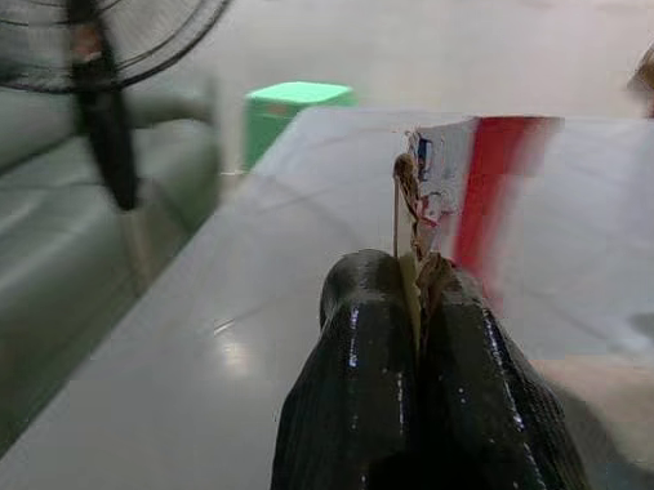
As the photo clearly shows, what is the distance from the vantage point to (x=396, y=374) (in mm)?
65

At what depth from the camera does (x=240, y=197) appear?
1.516 ft

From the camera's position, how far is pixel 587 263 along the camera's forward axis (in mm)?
352

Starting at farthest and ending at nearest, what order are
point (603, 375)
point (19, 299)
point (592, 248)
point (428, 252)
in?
point (19, 299) > point (592, 248) > point (603, 375) > point (428, 252)

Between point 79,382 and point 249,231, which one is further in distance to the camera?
point 249,231

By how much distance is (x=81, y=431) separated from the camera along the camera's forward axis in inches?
9.19

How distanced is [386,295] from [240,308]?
244 mm

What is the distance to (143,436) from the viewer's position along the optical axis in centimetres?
22.9

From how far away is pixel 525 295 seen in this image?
31.7cm

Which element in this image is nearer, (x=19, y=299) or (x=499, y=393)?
(x=499, y=393)

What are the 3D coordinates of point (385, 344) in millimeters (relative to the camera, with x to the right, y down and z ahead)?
(8, 13, 68)

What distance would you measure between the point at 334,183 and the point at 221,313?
0.220 m

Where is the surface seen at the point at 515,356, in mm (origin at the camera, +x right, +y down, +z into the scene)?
(25, 15, 67)

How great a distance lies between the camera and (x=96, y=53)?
24.09 inches

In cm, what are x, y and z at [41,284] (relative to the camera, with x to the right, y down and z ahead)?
(-52.4, 7.2, 99.9)

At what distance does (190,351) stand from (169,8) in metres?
0.423

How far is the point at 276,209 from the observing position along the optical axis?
44.0 centimetres

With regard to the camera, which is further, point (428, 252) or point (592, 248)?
point (592, 248)

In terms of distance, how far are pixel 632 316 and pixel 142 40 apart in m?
0.549

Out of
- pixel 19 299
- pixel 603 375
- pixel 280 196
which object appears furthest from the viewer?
pixel 19 299

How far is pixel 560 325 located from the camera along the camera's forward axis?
289 millimetres

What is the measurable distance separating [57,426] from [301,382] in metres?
0.211

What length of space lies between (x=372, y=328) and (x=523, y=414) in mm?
22
